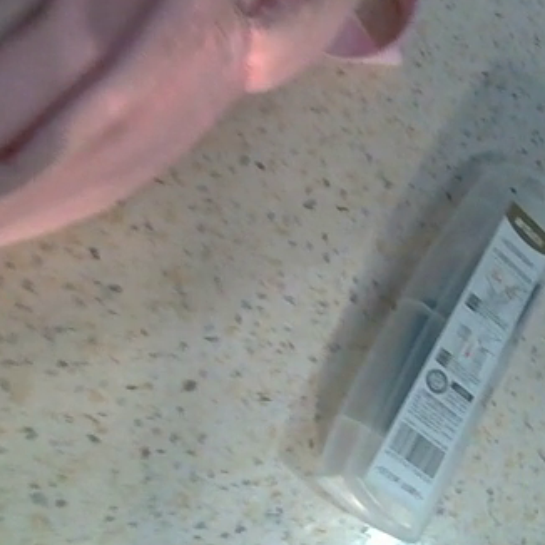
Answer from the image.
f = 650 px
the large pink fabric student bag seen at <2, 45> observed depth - 4.5 inches
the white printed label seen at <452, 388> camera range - 8.3 inches
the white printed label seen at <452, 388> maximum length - 4.2 inches
